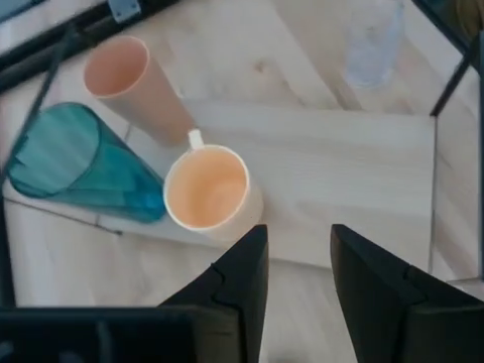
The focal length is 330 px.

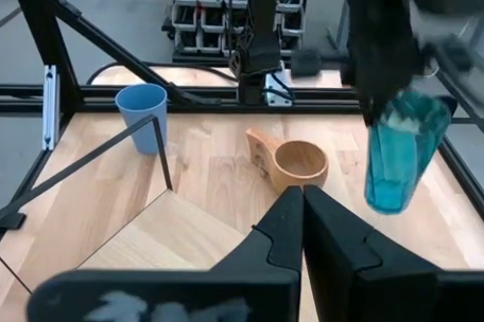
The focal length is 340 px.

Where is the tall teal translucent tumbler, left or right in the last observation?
Right
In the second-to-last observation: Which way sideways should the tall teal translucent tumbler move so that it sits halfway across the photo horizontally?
Right
